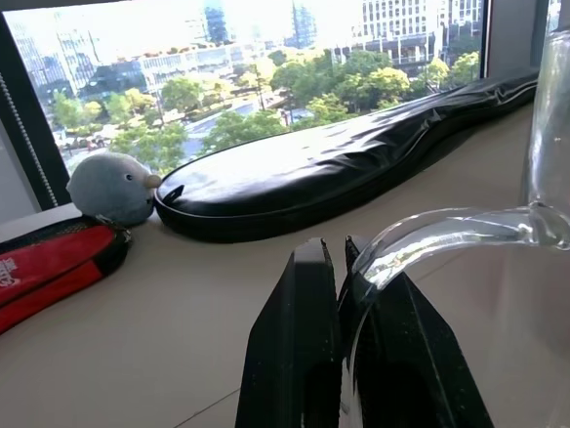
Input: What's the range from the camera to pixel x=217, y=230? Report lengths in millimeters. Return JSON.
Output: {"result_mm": 344}
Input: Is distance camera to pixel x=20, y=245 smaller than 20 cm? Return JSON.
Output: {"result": false}
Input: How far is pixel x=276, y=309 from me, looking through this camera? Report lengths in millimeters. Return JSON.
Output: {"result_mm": 69}
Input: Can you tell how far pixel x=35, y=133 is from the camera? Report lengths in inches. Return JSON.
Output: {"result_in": 31.3}
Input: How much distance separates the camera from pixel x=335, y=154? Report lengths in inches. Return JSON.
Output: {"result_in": 16.1}
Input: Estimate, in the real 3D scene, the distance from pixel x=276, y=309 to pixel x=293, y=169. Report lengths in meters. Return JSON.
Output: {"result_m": 0.333}
